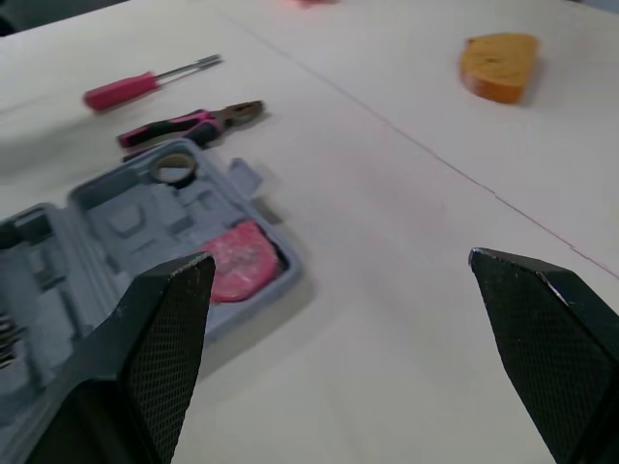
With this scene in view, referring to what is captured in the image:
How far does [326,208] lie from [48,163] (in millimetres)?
299

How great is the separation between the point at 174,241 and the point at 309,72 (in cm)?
28.8

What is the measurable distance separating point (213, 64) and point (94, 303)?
36.5 centimetres

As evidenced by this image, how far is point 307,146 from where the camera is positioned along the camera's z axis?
0.377 meters

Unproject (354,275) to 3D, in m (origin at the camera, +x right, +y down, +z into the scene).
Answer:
(0.031, 0.032, 0.279)

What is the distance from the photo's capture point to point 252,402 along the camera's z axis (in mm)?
225

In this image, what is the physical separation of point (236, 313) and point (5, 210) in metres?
0.269

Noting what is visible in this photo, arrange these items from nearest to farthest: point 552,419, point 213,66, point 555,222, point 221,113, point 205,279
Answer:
1. point 552,419
2. point 205,279
3. point 555,222
4. point 221,113
5. point 213,66

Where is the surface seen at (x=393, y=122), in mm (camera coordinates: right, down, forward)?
(84, -114, 395)

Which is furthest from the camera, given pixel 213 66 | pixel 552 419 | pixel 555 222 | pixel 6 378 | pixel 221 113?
pixel 213 66

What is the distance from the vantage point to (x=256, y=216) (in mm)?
300

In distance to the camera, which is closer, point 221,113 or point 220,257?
point 220,257

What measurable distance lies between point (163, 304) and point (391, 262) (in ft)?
0.759

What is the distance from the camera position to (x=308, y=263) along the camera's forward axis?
0.288 metres

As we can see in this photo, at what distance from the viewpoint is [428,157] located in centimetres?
35.7

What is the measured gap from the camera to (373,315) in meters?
0.256

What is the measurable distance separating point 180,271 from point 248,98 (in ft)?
1.308

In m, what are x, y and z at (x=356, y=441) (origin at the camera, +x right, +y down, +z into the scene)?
(0.024, 0.117, 0.208)

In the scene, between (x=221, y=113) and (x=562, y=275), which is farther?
(x=221, y=113)

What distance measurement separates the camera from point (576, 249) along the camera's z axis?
0.919 feet

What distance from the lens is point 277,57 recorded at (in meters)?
0.501

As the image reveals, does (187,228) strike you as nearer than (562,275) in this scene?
No

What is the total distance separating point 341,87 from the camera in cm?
44.4
